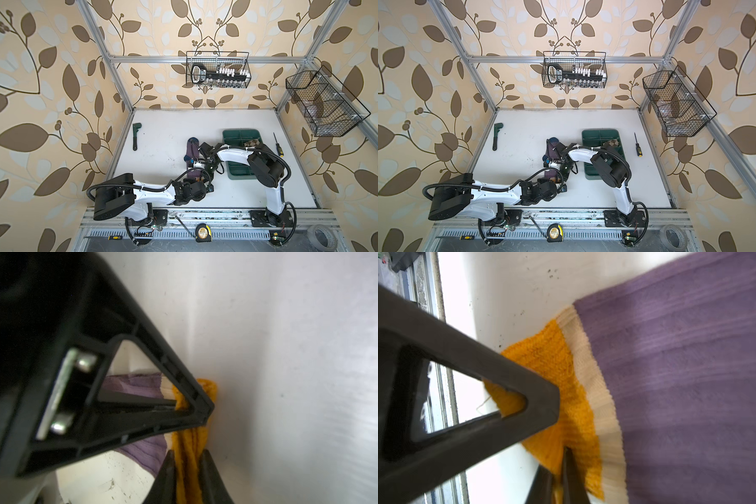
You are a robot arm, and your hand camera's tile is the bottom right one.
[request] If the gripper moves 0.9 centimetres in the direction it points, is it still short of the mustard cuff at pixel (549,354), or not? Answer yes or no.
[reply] Yes
